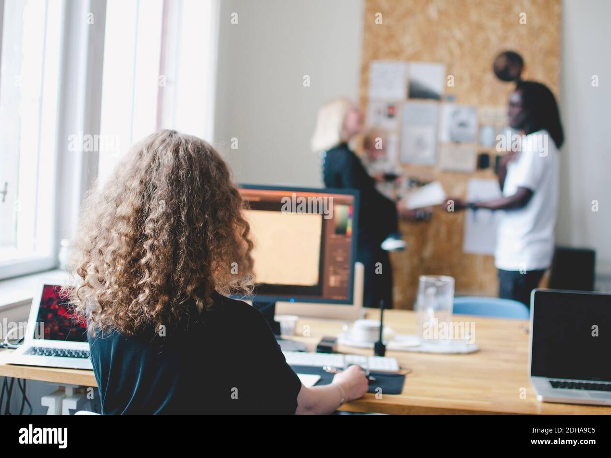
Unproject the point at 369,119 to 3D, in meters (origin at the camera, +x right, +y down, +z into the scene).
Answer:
(0.47, -0.80, 4.45)

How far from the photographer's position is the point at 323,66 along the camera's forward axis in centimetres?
451

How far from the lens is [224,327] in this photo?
1228 millimetres

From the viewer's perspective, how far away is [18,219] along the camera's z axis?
241cm

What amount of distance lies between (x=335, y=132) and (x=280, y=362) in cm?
261

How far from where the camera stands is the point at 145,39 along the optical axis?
3286mm

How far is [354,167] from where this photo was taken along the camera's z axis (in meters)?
3.63

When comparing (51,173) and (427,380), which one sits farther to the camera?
(51,173)

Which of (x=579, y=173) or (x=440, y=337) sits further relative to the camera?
(x=579, y=173)

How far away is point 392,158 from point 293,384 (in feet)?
10.9

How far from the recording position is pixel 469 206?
4.03 metres

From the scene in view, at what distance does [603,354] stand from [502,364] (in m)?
0.34

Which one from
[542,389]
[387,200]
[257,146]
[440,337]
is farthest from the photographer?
[257,146]

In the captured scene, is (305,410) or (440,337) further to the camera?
(440,337)

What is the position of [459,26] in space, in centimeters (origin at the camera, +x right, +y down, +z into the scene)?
(110, -145, 437)

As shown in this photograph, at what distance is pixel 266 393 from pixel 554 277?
3.46 metres

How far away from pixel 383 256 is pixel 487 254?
1031 millimetres

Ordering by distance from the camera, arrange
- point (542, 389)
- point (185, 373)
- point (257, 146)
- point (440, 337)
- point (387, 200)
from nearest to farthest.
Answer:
point (185, 373)
point (542, 389)
point (440, 337)
point (387, 200)
point (257, 146)

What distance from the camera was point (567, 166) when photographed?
4413 millimetres

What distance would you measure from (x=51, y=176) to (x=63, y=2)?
0.69 m

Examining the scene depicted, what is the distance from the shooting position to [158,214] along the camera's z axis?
1237mm

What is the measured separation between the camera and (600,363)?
5.52 feet

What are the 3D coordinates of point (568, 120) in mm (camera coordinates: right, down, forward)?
(1899, -783, 4393)
